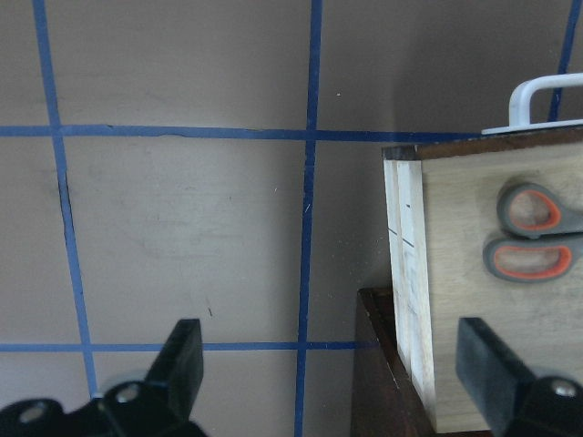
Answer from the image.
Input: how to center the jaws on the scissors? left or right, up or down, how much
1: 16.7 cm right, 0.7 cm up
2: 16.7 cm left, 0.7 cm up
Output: 1: 16.7 cm right, 0.7 cm up
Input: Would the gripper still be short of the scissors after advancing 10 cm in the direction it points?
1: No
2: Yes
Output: 2: Yes
